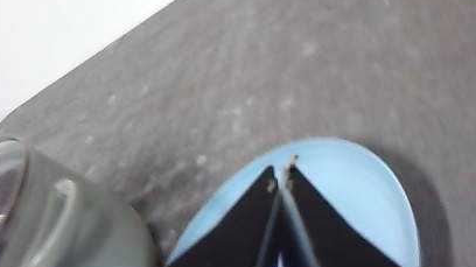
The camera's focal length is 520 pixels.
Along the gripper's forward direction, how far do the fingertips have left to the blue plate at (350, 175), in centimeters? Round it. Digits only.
18
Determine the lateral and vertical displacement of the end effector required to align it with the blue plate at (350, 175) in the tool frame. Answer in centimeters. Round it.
5 right, 11 down
